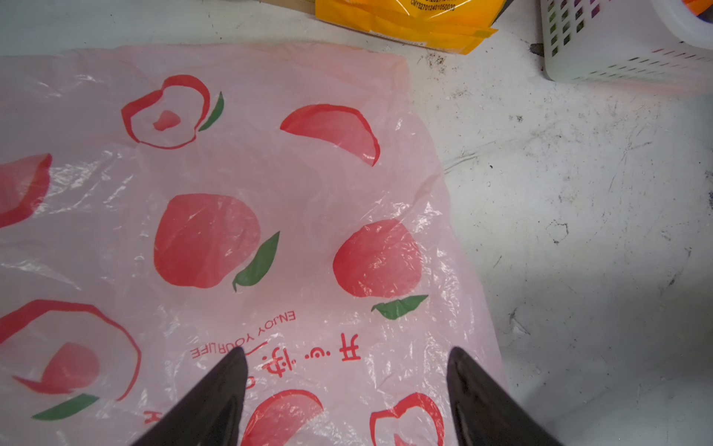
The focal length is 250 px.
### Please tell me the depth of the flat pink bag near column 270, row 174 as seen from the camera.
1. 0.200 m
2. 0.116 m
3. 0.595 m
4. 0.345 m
1

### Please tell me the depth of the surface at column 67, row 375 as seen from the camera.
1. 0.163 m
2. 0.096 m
1

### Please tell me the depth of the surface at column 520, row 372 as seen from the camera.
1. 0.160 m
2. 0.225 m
2

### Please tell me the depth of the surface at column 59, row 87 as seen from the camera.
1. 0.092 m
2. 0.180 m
2

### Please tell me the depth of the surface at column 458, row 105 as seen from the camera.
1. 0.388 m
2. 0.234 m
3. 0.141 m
2

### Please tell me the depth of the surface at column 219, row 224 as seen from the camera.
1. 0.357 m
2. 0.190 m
2

